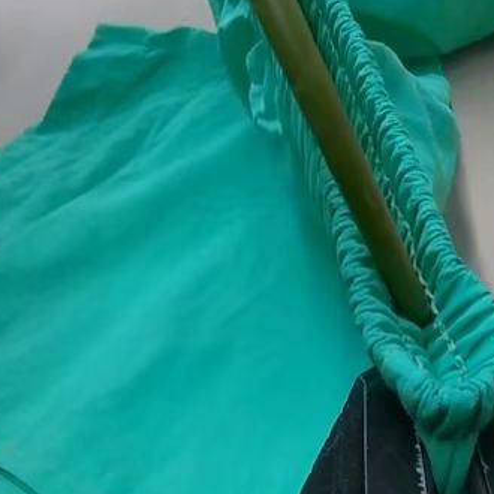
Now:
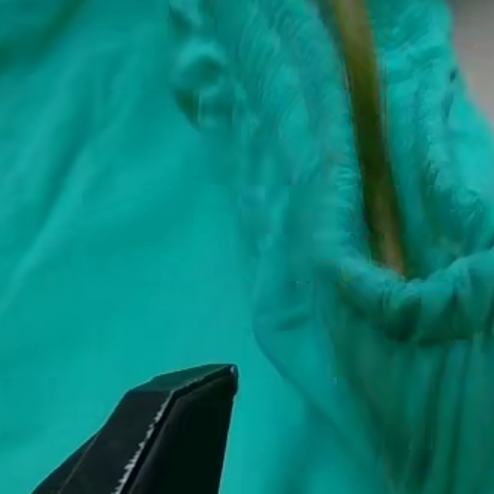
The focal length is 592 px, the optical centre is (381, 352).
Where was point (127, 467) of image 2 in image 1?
on the gripper
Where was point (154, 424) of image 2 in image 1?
on the gripper
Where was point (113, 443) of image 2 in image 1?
on the gripper
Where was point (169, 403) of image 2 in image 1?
on the gripper
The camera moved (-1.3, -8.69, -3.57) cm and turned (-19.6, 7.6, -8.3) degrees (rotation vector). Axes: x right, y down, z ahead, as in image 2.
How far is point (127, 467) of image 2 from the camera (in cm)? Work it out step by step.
Same point in image 1: it moves with the camera, so can't triangulate
Estimated depth ≈ 6.3 cm
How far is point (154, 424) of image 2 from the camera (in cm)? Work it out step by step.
Same point in image 1: it moves with the camera, so can't triangulate
Estimated depth ≈ 6.9 cm
